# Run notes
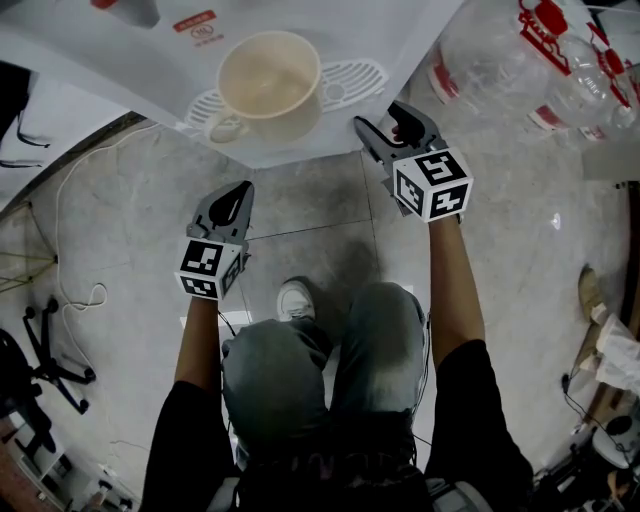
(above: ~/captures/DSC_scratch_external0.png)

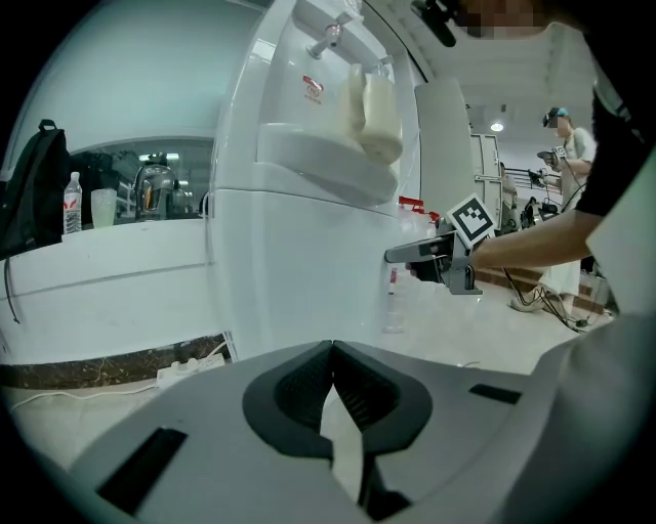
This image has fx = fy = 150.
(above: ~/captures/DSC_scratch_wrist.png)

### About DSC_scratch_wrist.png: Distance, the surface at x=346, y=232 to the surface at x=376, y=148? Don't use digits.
Ten centimetres.

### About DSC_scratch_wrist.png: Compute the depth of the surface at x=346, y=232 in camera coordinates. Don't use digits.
Nineteen centimetres.

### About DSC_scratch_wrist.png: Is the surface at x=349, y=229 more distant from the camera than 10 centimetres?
Yes.

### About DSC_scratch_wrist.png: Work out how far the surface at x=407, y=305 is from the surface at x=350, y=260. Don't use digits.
Forty-nine centimetres.

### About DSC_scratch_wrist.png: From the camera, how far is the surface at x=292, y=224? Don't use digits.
Fourteen centimetres.

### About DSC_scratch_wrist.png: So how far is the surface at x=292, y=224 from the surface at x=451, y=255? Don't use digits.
Twenty-five centimetres.

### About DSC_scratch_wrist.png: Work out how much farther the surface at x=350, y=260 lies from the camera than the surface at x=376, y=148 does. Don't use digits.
Seven centimetres.

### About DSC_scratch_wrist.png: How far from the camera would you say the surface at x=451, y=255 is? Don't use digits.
Twenty-two centimetres.

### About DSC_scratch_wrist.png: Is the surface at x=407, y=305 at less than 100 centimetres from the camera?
Yes.

